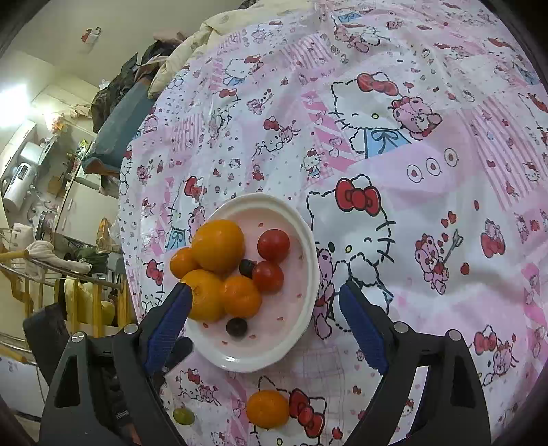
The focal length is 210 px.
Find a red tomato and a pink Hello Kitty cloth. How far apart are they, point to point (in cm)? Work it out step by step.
Red tomato: pixel (273, 245), depth ≈ 20.3 cm
Pink Hello Kitty cloth: pixel (398, 122), depth ≈ 16.6 cm
Gap in the image plane ≈ 18.0 cm
Depth gap = 20.3 − 16.6 = 3.7 cm
Total distance = √(gap in the image plane² + depth gap²) = √(18.0² + 3.7²) = 18.4 cm
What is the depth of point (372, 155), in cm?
17.5
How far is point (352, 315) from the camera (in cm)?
9.3
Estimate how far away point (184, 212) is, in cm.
33.3
